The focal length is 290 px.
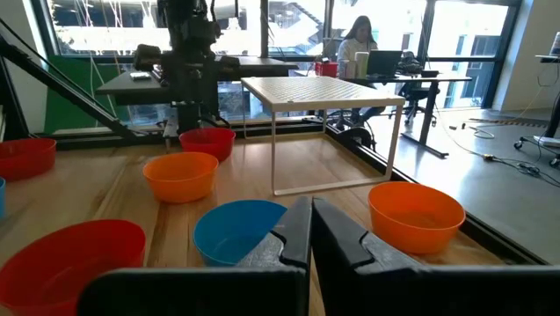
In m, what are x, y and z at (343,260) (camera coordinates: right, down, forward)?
(0.015, 0.024, 0.066)

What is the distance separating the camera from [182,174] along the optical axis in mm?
524

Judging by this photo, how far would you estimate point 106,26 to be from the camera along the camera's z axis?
9.576ft

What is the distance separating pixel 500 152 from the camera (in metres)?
2.758

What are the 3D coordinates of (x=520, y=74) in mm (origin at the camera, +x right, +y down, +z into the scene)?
(3277, -1137, 3874)

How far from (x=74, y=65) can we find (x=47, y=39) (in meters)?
0.386

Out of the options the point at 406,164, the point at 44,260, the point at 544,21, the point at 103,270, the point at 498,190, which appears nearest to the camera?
the point at 44,260

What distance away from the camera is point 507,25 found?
375.5 cm

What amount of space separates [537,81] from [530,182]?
2.696 metres

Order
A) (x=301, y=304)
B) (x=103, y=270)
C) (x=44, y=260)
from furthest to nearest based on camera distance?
(x=103, y=270)
(x=44, y=260)
(x=301, y=304)

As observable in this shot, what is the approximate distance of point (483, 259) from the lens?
1.113 feet

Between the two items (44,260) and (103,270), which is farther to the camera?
(103,270)

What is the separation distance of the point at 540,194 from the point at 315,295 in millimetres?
2495

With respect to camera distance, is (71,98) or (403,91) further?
(403,91)

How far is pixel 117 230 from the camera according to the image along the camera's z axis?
33.4cm

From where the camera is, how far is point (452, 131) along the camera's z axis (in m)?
3.359

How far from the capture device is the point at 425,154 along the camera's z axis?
2720 millimetres

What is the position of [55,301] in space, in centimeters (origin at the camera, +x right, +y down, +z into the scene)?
(-22.0, 14.0, 28.8)

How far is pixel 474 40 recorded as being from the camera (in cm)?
376.4

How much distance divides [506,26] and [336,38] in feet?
7.816

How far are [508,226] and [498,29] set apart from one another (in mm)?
3341

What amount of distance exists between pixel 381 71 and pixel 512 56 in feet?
8.654

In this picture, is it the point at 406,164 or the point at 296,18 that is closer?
the point at 406,164
